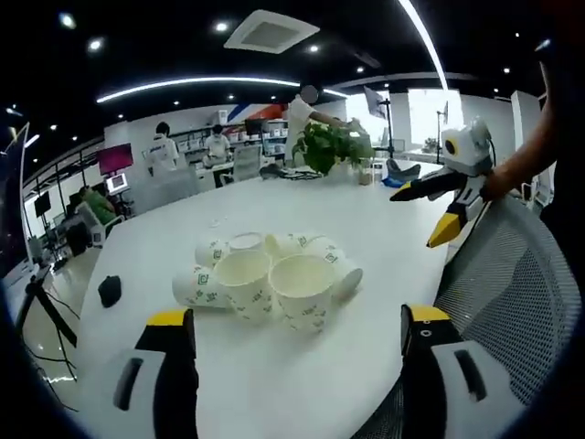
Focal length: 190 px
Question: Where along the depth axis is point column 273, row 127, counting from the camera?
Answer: 5019 millimetres

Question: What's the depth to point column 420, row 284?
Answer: 255 millimetres

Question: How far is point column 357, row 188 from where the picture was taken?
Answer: 819 millimetres

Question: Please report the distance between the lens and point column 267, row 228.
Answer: 520 millimetres

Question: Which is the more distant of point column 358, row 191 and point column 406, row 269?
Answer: Point column 358, row 191

